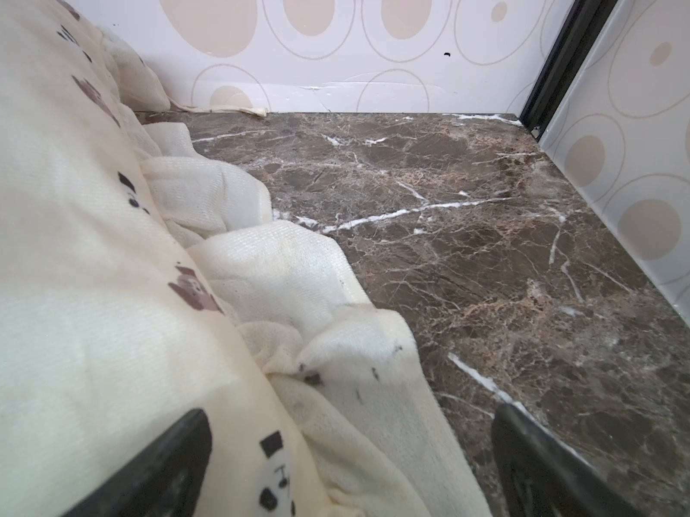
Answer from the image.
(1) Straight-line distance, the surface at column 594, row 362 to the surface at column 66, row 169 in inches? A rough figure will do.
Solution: 12 inches.
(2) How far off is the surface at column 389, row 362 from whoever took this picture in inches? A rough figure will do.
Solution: 6 inches.
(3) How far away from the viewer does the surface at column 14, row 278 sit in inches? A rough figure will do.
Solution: 3 inches.
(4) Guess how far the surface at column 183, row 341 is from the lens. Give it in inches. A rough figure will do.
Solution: 4 inches.
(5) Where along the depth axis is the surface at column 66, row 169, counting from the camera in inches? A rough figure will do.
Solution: 5 inches.
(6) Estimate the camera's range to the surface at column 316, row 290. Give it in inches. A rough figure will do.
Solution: 8 inches.
